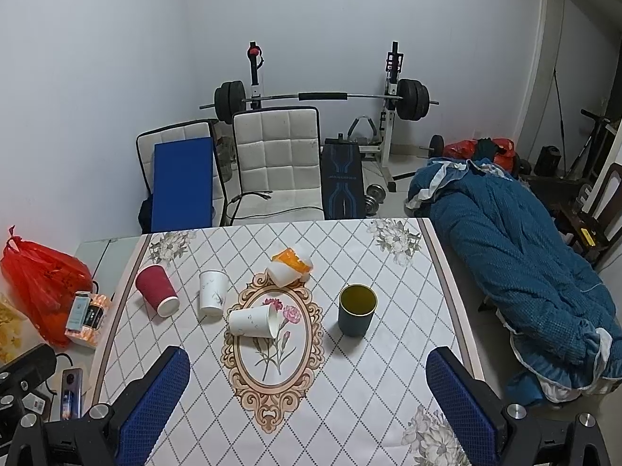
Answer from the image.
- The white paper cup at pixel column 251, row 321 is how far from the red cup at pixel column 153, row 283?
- around 269 millimeters
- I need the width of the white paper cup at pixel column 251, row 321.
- around 60 millimeters
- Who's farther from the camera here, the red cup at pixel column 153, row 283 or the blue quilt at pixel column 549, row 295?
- the blue quilt
